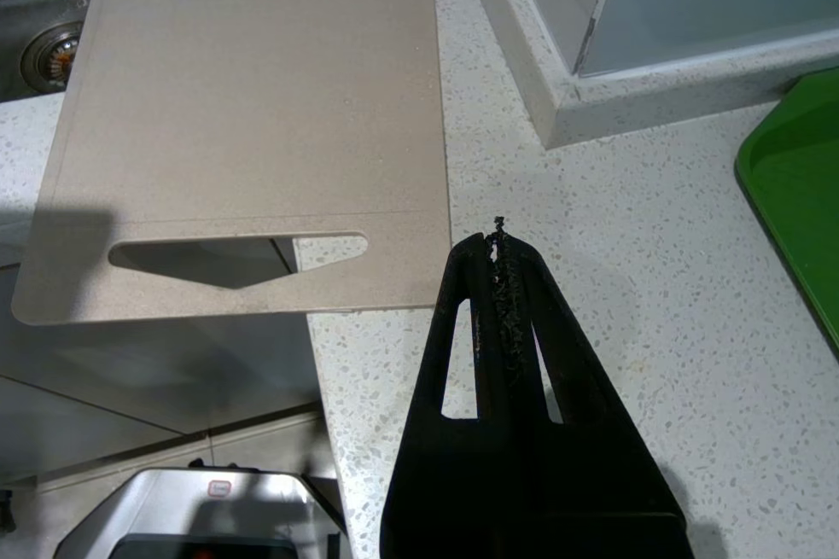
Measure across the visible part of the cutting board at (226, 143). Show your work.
Real span ≈ 25.0 cm
Opposite edges: (53, 143), (443, 143)
Apparent span = 443 - 53 = 390 px
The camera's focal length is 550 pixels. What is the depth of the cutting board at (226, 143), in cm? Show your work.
Depth = focal length · real span / apparent span = 550 · 25.0 / 390 = 35.3 cm
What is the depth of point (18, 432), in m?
0.740
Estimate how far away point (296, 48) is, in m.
0.379
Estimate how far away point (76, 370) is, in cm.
58.6
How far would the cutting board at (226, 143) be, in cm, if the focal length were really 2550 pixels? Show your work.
Depth = focal length · real span / apparent span = 2550 · 25.0 / 390 = 163.5 cm
